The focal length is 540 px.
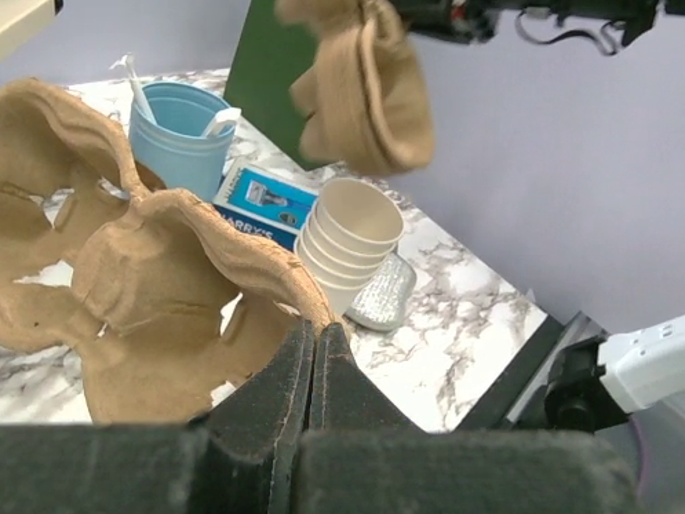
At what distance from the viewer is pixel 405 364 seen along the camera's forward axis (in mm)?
636

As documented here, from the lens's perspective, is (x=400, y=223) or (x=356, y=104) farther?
(x=400, y=223)

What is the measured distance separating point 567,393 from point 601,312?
33.7 centimetres

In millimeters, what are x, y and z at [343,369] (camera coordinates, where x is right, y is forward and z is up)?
(0, 106, -22)

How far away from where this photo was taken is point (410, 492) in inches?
1.23

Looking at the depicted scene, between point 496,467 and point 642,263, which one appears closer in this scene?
point 496,467

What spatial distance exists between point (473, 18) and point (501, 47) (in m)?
0.40

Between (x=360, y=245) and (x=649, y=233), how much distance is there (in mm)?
479

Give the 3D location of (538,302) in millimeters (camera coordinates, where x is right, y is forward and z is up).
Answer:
(317, 870, -74)

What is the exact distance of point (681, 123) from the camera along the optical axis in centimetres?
66.8

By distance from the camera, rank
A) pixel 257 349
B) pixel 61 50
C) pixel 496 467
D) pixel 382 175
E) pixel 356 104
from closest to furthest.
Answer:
pixel 496 467
pixel 257 349
pixel 356 104
pixel 382 175
pixel 61 50

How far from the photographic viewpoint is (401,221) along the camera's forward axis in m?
0.52

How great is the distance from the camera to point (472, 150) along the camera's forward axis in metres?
0.85

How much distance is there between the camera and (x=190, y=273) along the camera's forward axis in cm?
19.5

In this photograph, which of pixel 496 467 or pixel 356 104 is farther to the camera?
pixel 356 104

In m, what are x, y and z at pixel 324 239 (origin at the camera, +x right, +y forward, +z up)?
(-0.016, 0.491, 0.016)

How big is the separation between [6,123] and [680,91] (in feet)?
2.35

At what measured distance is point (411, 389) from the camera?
0.61 meters

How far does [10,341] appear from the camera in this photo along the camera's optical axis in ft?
0.71

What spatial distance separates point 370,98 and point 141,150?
11.08 inches

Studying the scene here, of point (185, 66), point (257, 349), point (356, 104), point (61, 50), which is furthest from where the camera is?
point (185, 66)

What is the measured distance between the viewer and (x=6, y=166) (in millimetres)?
235

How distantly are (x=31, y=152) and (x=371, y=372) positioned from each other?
443 millimetres
